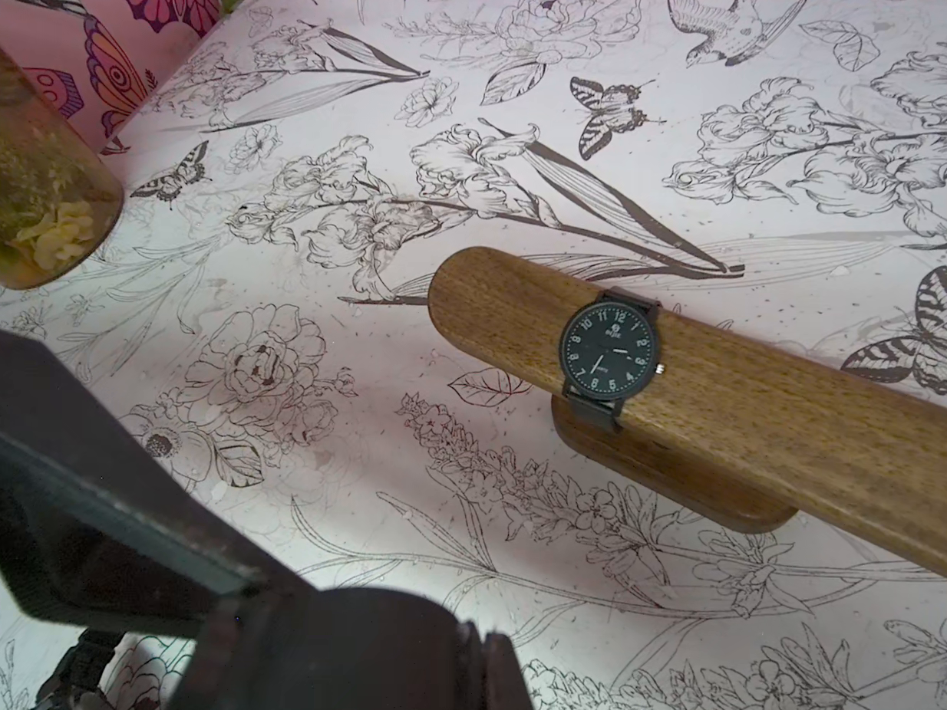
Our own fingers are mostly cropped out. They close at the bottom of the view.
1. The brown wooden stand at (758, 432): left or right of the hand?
Right, I think.
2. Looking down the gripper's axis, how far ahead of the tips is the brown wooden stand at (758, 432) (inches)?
4 inches ahead.
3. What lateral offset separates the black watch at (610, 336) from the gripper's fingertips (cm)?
6 centimetres to the right or so.
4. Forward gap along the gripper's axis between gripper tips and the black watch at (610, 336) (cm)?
That'd be 14 centimetres.
